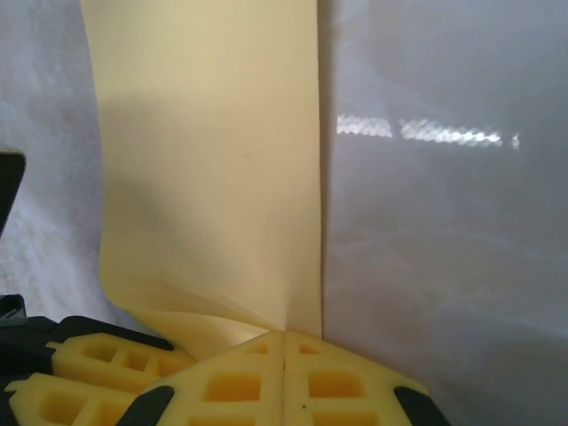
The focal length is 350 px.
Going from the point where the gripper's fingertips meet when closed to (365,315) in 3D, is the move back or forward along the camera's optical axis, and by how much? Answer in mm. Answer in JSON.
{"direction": "back", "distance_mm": 18}

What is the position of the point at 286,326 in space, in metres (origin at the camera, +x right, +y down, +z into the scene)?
(0.000, 0.029, 0.091)

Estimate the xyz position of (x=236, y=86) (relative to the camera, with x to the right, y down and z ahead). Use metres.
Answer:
(-0.011, -0.031, 0.082)

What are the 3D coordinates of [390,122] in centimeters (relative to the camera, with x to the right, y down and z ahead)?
(1.9, -1.7, 6.3)

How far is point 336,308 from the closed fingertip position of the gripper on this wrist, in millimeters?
23

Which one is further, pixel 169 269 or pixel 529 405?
pixel 169 269

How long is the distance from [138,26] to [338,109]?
0.070 m

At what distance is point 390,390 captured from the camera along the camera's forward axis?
0.062m

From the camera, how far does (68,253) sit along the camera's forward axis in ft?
0.582

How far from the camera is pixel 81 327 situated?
0.399 feet

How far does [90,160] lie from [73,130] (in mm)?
16

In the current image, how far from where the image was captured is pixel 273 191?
83 millimetres

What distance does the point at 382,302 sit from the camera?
0.238ft

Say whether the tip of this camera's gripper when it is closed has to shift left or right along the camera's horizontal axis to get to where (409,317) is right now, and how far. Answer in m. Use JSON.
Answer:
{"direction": "right", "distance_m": 0.024}

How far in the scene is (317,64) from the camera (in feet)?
0.226

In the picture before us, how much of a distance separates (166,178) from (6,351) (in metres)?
0.068

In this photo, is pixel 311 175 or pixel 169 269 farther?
pixel 169 269

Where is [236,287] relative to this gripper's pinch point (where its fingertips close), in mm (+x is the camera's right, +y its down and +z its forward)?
(-14, -15, 6)

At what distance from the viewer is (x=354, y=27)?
0.206ft

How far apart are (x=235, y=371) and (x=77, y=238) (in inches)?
5.19

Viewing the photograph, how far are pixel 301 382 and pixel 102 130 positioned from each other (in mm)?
110

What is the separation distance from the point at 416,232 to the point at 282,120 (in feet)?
0.121

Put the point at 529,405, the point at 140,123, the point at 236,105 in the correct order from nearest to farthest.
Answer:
the point at 529,405 < the point at 236,105 < the point at 140,123

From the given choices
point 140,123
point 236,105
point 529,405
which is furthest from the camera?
point 140,123

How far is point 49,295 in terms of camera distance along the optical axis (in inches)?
8.45

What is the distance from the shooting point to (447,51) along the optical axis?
55mm

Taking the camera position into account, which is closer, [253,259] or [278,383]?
[278,383]
